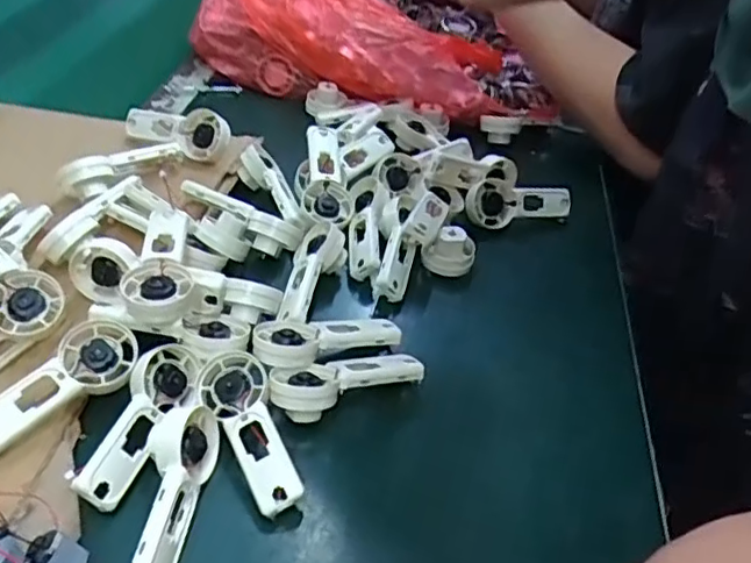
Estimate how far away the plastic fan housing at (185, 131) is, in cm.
54.2
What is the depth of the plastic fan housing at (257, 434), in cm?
36.5
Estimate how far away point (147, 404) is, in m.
0.353
